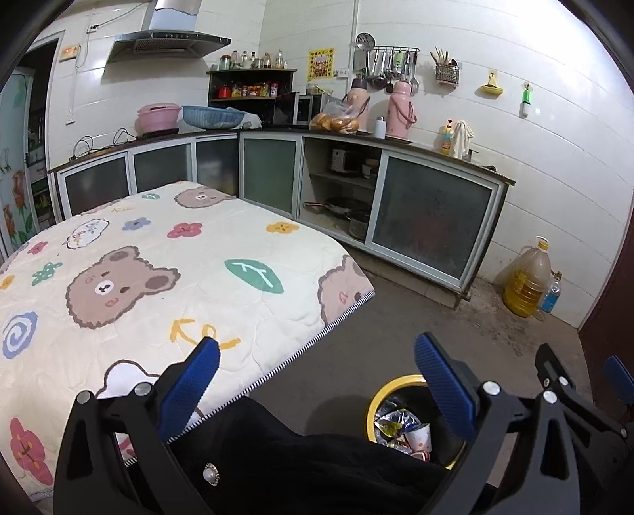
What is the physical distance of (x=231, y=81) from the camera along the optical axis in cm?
171.2

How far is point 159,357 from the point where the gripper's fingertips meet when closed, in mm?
199

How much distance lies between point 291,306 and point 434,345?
0.267m

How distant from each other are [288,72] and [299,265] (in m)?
2.220

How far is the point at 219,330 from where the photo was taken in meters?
0.273

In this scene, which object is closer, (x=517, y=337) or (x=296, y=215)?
(x=517, y=337)

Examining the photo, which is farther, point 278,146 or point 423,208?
point 278,146

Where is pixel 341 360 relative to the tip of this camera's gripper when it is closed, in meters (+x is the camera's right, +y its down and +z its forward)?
(0.096, 0.309, 0.745)

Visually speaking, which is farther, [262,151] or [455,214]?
[262,151]

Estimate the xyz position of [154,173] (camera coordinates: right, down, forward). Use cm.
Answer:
(-104.5, -62.5, 123.1)

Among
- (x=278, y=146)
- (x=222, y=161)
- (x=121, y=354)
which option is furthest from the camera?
(x=222, y=161)

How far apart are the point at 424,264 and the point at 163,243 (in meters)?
1.184

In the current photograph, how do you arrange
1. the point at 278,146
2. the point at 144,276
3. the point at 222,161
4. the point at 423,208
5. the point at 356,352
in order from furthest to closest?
the point at 222,161
the point at 278,146
the point at 423,208
the point at 356,352
the point at 144,276

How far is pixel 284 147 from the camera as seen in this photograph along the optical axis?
142.1 centimetres

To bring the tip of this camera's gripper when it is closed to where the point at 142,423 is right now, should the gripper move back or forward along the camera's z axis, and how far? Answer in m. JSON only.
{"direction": "back", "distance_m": 0.084}

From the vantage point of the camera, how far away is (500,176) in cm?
76.6

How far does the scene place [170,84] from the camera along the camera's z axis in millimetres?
1327

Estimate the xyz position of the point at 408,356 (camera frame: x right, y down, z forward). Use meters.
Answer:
(0.379, 0.356, 0.905)

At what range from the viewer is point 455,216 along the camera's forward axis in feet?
3.287

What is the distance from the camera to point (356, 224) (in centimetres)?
144.0

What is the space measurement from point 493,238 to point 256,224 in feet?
5.136

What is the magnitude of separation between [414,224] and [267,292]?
3.389 feet

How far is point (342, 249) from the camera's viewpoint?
490 millimetres

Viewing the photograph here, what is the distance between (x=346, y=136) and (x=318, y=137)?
0.186 meters

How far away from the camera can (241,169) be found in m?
1.736

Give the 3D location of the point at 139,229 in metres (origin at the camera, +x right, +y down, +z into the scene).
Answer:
(-0.416, -0.095, 0.458)

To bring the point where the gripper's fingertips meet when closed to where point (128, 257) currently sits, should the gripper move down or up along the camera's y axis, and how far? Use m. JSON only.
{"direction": "up", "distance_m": 0.058}
